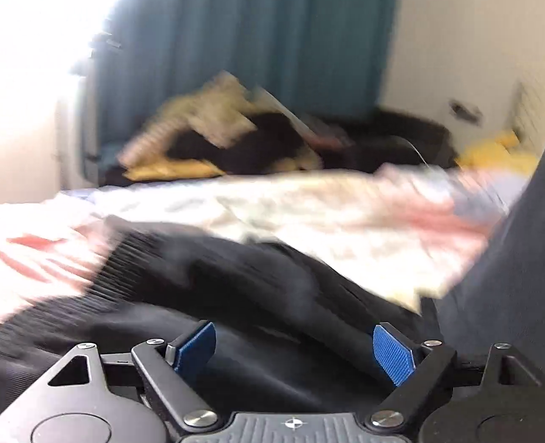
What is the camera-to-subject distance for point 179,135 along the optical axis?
1.212 m

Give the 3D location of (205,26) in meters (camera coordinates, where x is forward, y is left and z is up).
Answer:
(1.289, 0.328, 0.936)

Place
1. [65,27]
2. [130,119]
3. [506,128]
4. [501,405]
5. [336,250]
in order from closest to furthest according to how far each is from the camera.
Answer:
1. [501,405]
2. [336,250]
3. [65,27]
4. [506,128]
5. [130,119]

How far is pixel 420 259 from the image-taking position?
0.431 meters

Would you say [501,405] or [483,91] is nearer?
[501,405]

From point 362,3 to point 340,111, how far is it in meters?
0.717

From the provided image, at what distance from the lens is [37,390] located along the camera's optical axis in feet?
0.188

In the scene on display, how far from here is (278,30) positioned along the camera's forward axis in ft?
4.675

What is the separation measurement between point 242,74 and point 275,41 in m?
0.247

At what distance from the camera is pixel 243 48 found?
1413 mm

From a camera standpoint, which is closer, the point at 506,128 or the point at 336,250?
the point at 336,250

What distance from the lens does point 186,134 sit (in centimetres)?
120.8

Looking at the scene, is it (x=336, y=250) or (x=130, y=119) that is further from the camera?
(x=130, y=119)

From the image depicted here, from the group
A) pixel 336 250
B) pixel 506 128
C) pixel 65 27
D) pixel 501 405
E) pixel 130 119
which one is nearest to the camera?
pixel 501 405

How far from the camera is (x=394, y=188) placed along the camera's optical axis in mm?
593

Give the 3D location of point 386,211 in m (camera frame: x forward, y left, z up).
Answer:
(0.540, -0.202, 0.020)

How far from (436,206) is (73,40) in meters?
1.308

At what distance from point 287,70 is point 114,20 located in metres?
0.916

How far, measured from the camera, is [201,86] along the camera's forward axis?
4.686 feet

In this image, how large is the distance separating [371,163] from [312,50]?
2.697ft

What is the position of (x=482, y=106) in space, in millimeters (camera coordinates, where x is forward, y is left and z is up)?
(1211, -986, 583)

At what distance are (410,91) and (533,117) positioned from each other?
819 millimetres

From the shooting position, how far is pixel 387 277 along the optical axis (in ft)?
1.244
